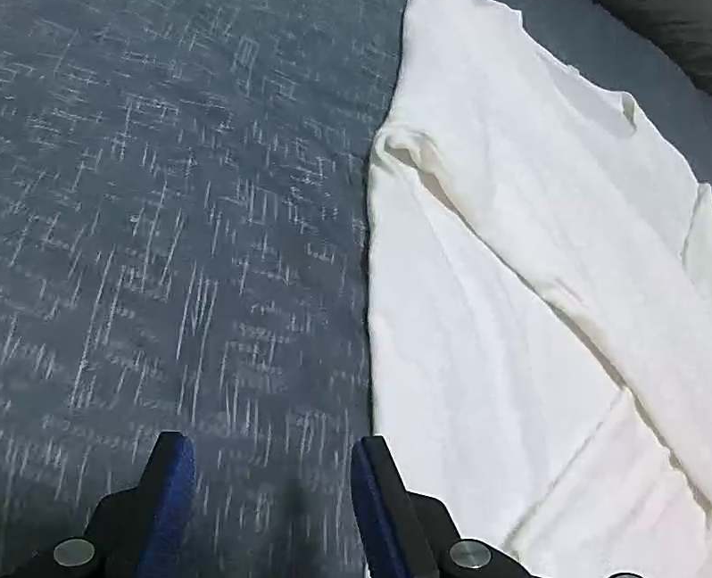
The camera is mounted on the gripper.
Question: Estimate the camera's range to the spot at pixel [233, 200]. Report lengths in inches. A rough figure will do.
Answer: 7 inches

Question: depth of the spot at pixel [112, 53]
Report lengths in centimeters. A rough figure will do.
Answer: 19 centimeters

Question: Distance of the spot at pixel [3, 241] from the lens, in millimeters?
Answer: 133 millimeters

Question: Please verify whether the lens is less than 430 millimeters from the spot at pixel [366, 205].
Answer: yep

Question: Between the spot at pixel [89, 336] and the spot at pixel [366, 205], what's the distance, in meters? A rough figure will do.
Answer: 0.12 meters

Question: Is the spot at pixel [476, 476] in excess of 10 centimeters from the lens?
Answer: yep

